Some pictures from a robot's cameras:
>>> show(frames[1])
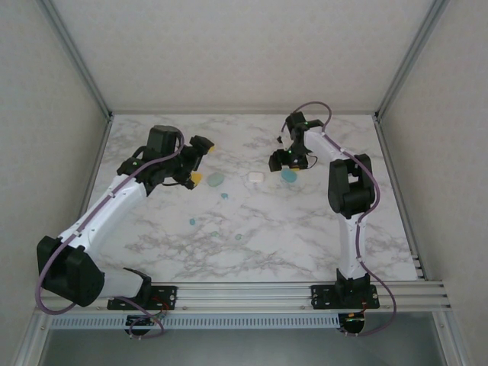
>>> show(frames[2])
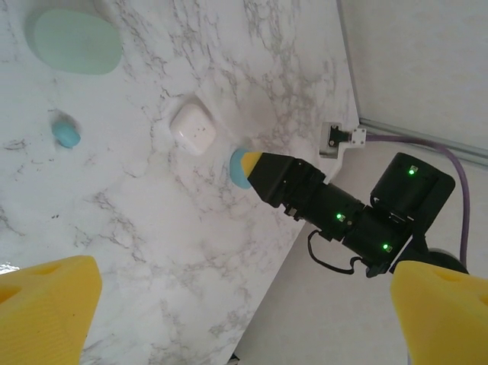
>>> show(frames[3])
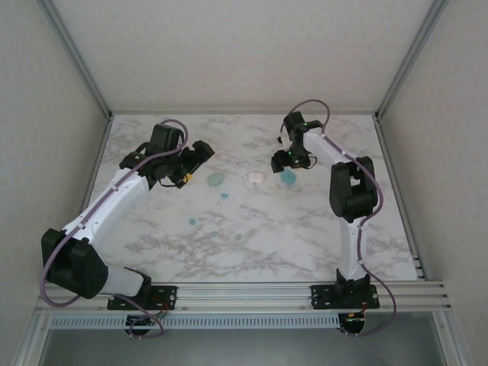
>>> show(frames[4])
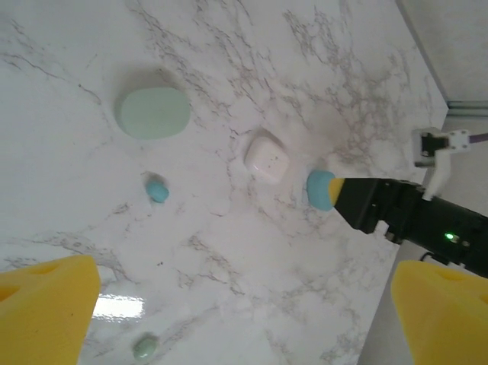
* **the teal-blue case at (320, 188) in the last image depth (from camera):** 16.1 inches
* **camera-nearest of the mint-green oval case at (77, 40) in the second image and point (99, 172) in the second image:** the mint-green oval case at (77, 40) in the second image
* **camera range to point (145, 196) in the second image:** 13.1 inches
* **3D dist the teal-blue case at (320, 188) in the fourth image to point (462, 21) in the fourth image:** 15.9 inches
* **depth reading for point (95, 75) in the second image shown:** 9.6 inches
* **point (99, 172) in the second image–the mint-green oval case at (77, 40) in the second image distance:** 4.7 inches
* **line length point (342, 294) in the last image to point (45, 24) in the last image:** 22.6 inches
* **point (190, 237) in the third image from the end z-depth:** 16.7 inches
